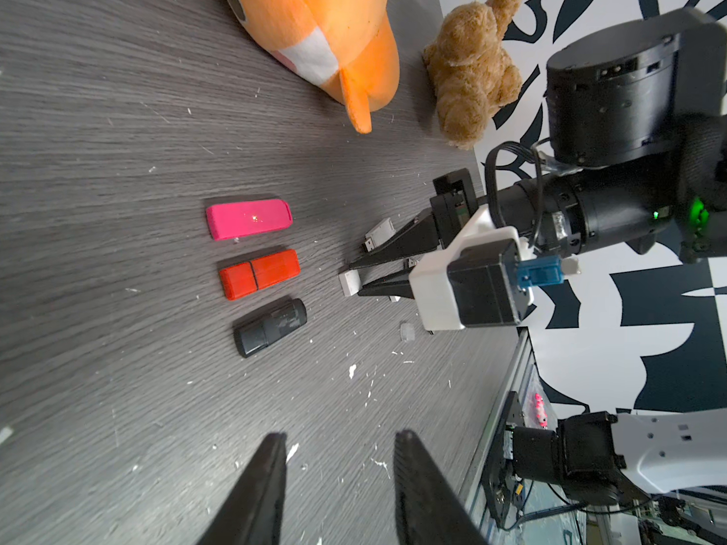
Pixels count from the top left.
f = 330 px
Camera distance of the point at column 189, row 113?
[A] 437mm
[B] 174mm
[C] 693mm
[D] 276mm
B
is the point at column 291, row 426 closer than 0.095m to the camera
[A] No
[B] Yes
A
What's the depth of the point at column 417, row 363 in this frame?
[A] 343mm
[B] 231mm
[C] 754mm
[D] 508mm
A
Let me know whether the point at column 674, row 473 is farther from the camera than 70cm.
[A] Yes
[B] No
B
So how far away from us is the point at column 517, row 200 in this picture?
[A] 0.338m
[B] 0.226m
B
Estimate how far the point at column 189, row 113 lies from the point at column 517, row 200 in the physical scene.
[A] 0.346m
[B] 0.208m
B
